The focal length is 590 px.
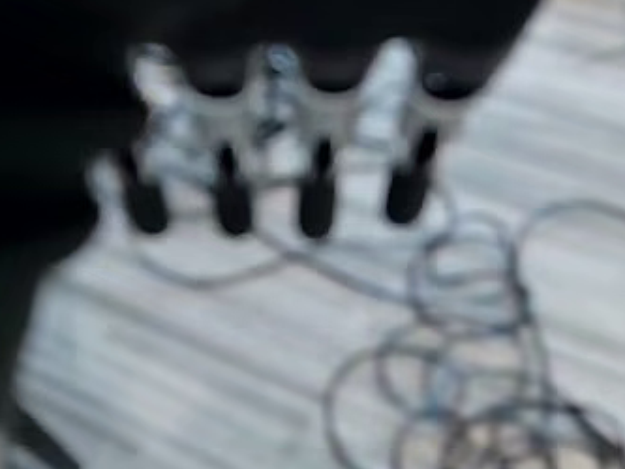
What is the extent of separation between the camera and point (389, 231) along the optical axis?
845mm

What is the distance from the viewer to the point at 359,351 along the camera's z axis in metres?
0.712

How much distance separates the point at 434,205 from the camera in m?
0.878

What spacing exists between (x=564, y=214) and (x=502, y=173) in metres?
0.111

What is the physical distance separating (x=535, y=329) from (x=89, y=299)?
571 millimetres

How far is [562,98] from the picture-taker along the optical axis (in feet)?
3.415

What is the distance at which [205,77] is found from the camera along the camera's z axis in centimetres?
12.9

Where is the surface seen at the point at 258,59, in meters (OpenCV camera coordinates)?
(-0.011, -0.036, 0.131)

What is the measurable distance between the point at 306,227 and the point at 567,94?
99.1 centimetres

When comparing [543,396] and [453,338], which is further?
[453,338]

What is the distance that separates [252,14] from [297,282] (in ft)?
2.288

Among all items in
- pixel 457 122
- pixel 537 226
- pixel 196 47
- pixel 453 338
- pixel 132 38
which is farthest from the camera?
pixel 537 226

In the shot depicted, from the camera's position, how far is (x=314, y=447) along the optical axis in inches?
24.66

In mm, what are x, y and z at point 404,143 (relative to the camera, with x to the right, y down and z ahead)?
(22, -21, 149)

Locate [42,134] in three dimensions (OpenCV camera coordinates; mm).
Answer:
(-28, -10, 62)

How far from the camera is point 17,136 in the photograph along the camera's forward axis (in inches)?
2.43

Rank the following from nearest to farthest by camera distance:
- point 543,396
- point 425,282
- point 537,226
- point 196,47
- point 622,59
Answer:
point 196,47 → point 543,396 → point 425,282 → point 537,226 → point 622,59

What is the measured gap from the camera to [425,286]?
0.780 meters

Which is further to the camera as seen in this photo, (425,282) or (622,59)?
(622,59)

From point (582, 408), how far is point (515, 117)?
0.525 metres

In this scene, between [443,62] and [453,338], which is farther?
[453,338]

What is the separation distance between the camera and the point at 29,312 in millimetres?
78

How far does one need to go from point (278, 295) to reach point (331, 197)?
607mm
